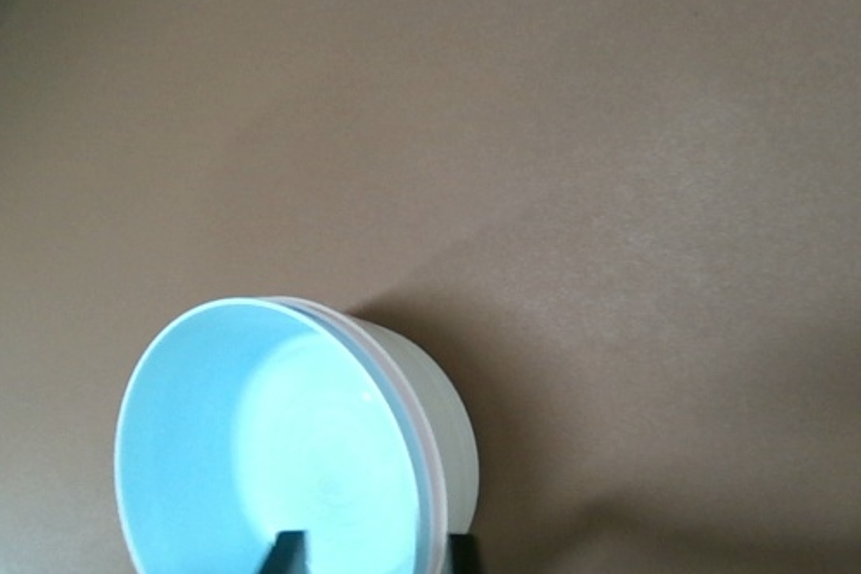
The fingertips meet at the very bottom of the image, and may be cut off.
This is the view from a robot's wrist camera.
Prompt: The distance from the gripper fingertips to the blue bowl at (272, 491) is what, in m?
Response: 0.11 meters

